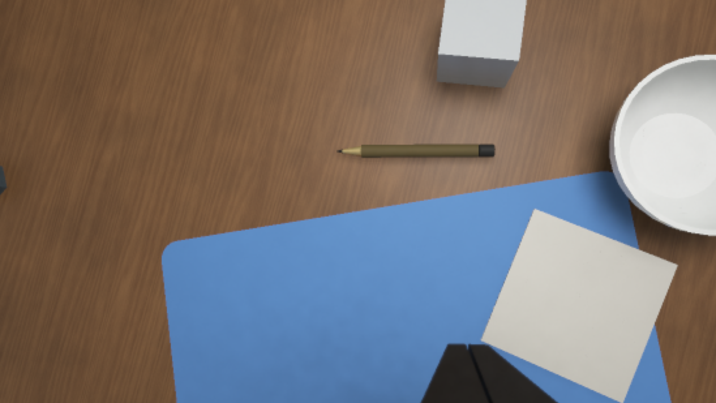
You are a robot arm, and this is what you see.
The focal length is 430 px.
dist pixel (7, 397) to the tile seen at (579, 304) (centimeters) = 44.6
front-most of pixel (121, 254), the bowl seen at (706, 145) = bowl seen at (706, 145)
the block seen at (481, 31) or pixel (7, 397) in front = block seen at (481, 31)
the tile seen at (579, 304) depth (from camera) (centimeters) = 29.2
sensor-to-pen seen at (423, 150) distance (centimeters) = 31.1
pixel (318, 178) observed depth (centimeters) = 33.1
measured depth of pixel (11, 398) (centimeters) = 35.6
